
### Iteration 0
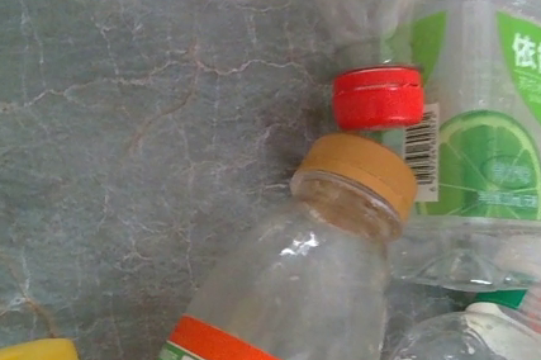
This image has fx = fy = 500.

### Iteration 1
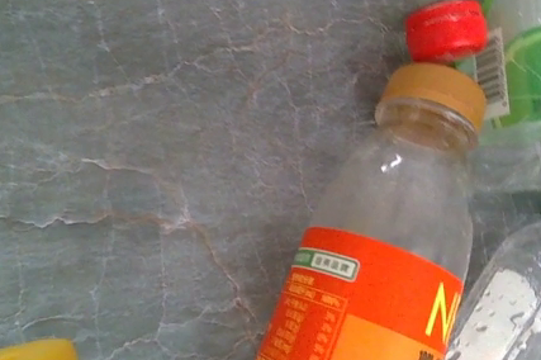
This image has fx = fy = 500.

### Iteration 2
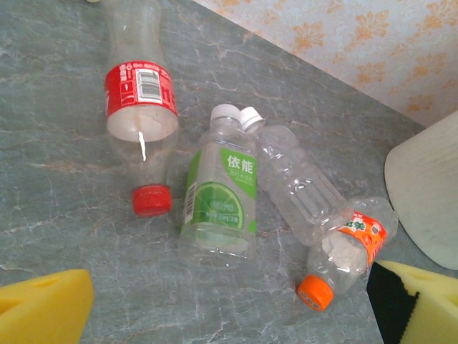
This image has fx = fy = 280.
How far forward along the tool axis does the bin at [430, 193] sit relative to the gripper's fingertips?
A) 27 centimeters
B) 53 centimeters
A

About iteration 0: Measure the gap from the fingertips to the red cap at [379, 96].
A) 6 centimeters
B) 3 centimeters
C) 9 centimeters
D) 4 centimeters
C

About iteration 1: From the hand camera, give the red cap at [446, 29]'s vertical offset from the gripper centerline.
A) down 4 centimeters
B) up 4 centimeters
B

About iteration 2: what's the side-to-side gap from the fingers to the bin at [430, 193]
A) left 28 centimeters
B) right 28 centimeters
B

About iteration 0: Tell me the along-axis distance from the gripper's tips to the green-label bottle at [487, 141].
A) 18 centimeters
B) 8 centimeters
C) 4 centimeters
B

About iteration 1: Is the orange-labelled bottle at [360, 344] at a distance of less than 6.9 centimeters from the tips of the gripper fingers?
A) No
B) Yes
B

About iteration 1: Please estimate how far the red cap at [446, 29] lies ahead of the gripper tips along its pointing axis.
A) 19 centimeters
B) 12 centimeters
B

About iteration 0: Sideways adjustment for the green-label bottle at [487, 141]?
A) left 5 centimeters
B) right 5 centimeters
B

